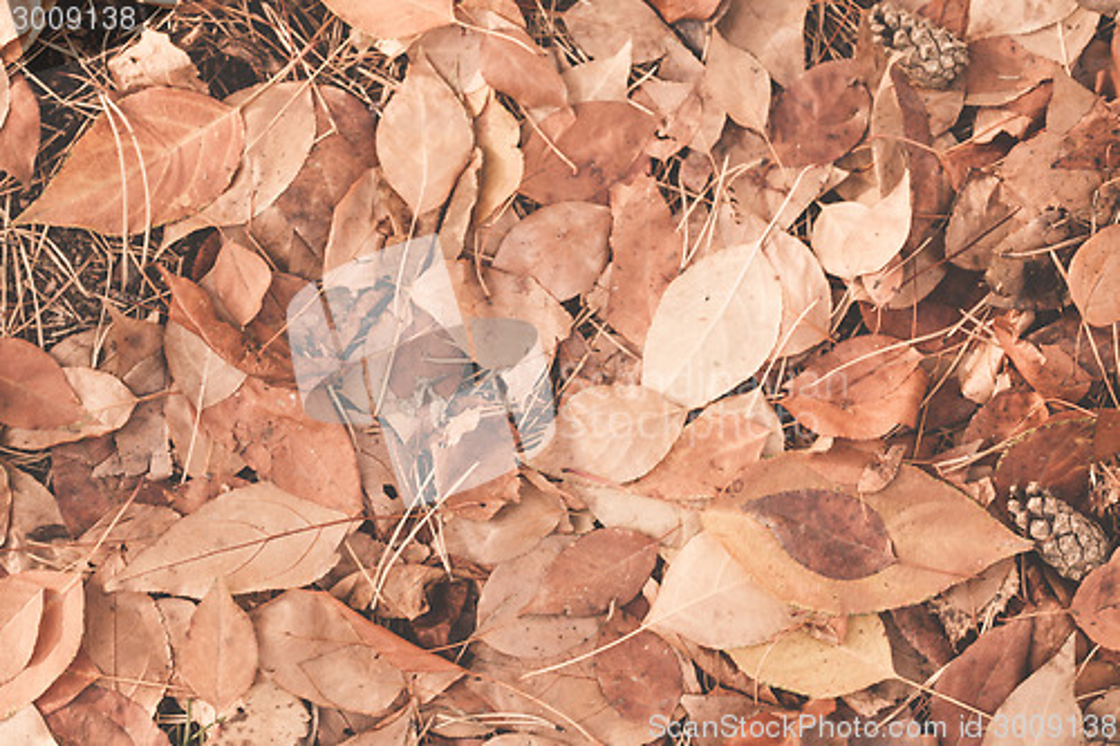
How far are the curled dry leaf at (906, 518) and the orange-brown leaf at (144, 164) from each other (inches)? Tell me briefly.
roughly 10.8 inches
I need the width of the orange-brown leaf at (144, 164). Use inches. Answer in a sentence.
It's about 1.6 inches across.
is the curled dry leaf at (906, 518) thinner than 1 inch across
No
